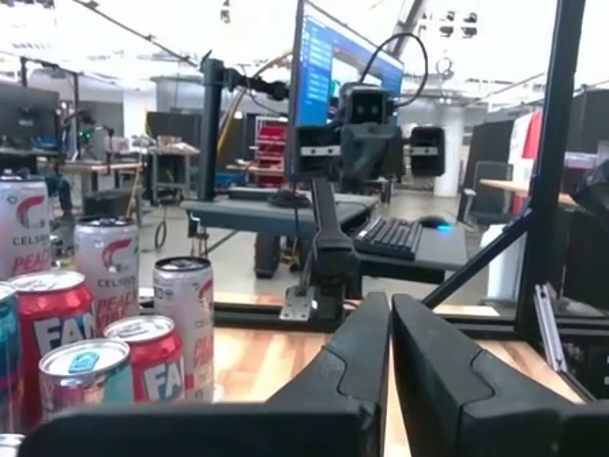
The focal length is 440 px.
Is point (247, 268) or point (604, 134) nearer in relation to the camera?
point (604, 134)

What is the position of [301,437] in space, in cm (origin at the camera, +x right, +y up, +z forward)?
(0.0, -1.7, 3.5)

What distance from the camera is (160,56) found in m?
5.024

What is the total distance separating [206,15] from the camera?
4661 mm

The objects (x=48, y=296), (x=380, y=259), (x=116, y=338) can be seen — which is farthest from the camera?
(x=380, y=259)

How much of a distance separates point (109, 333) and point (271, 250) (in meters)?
3.763

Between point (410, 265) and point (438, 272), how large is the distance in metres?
0.068

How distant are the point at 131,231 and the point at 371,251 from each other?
28.12 inches

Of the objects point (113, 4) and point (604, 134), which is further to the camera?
point (113, 4)

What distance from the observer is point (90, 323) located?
37.9 centimetres

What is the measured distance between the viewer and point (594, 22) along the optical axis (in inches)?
140.05

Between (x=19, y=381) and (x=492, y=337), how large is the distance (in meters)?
0.695

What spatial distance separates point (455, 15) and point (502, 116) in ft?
3.668

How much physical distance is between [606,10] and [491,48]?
1.045 m

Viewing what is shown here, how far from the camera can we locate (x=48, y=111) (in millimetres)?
4627

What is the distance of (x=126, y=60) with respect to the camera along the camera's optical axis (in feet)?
16.653

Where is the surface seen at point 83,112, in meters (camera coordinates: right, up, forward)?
(-2.380, 1.258, 5.058)

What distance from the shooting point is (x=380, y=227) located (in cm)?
127.5

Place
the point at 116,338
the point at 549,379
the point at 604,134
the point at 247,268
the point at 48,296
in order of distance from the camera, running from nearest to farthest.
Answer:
the point at 116,338 < the point at 48,296 < the point at 549,379 < the point at 604,134 < the point at 247,268

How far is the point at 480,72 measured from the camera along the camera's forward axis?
4.347 metres

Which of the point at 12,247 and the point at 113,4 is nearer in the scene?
the point at 12,247

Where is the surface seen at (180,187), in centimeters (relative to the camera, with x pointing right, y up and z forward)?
(-147.8, 49.2, 551.8)

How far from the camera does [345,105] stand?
56.5 centimetres
